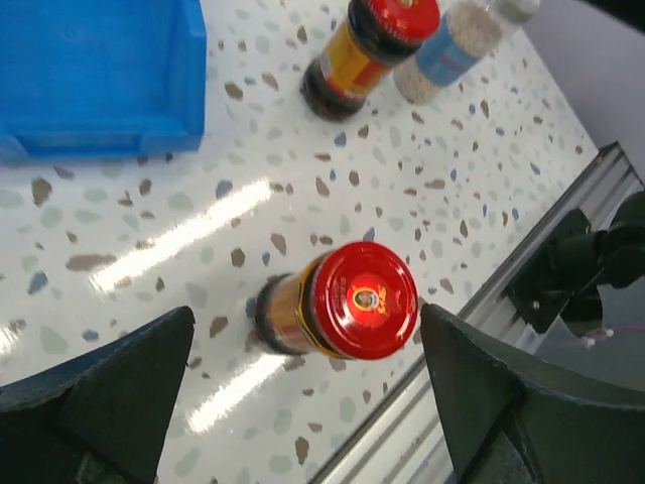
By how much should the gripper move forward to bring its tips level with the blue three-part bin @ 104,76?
22.6 cm

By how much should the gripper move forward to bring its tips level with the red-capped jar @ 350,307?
3.3 cm

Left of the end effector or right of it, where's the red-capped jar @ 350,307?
Right

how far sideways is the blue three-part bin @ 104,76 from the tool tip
Left 16.9 cm

